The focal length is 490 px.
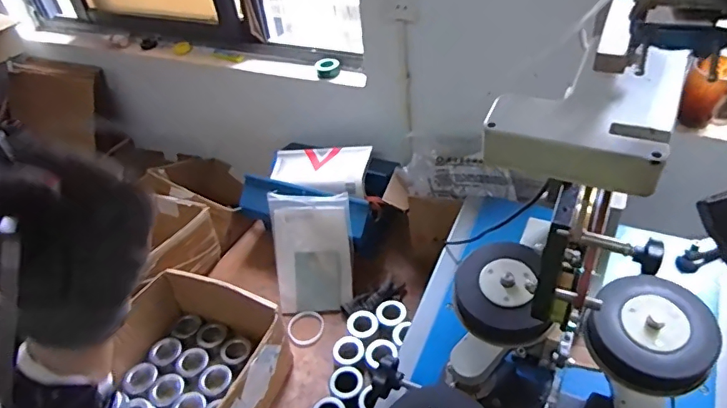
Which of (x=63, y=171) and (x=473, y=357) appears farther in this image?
(x=473, y=357)

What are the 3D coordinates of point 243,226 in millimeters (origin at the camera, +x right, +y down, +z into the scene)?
(-330, 61, 1366)

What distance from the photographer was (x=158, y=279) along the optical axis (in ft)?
3.514

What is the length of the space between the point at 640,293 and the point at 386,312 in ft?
1.951

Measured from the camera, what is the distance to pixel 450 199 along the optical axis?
1141 mm

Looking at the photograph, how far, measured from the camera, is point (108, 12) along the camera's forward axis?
1539mm

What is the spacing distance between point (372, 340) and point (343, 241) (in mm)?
233

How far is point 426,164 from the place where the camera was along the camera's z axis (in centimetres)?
112.5

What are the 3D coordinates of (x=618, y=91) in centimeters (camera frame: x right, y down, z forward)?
(17.4, -7.7, 33.8)

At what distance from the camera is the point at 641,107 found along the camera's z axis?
324 mm

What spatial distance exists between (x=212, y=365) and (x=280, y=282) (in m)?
0.236

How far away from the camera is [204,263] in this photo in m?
1.239

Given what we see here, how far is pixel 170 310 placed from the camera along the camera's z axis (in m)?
1.108

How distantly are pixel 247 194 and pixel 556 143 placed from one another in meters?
1.041

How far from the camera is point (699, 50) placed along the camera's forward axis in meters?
0.269

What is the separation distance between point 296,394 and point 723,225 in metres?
0.937

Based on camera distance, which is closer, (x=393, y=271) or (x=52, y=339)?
(x=52, y=339)

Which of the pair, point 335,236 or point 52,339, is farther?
point 335,236

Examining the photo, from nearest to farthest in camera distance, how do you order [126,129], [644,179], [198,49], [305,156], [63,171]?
1. [63,171]
2. [644,179]
3. [305,156]
4. [198,49]
5. [126,129]

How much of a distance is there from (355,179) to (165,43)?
2.547ft

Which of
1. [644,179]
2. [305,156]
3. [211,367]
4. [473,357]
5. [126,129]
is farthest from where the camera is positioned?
[126,129]

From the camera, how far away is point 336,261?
1193 mm

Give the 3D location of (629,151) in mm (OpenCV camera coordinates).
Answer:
(164, -33, 305)
